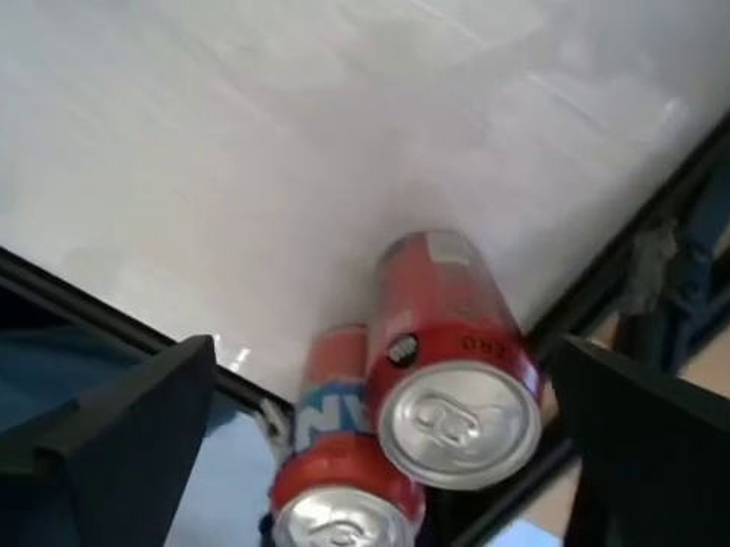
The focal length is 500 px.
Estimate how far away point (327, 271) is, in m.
0.284
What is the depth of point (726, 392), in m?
0.299
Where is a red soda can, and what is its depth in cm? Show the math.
Location: (455, 377)
Edges: (369, 358), (533, 363)
Apparent span = sqrt((533 - 369)**2 + (363 - 358)**2) = 164 px
True span ~ 5.8 cm
Distance from the camera = focal length * true span / apparent span = 500 * 5.8 / 164 = 17.7 cm
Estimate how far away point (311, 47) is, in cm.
23.6
